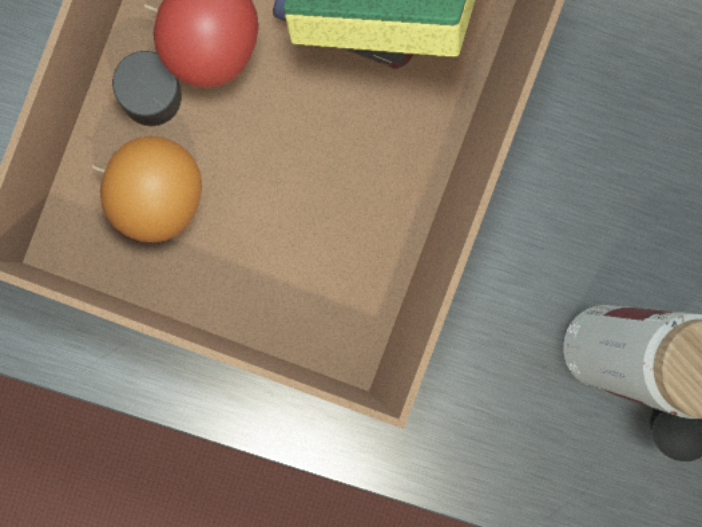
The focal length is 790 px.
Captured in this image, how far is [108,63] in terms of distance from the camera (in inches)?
23.87

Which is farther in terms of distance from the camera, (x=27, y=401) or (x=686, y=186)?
(x=27, y=401)

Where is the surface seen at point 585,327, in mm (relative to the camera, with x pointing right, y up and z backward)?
(178, -49, -628)

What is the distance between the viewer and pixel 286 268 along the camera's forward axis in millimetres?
625

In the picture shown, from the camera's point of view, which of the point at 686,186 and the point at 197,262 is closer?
the point at 197,262

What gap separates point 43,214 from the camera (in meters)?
0.598

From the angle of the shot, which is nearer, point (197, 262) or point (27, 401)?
point (197, 262)

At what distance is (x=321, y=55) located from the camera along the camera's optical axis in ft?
2.068

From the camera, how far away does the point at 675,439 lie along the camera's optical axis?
2.076 ft

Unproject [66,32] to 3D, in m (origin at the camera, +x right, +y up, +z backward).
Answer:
(-0.184, 0.149, -0.501)

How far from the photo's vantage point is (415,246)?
640mm

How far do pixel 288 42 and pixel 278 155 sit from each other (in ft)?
0.295

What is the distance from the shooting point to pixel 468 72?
0.647 meters

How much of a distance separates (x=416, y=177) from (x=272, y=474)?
985mm

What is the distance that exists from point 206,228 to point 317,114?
125 mm

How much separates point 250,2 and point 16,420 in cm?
113.6

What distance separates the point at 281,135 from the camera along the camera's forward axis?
2.051 ft

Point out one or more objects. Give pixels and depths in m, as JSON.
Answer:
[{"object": "cylinder", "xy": [146, 88], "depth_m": 0.567}, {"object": "ball", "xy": [682, 436], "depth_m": 0.631}, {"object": "jar", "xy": [663, 360], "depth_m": 0.513}]
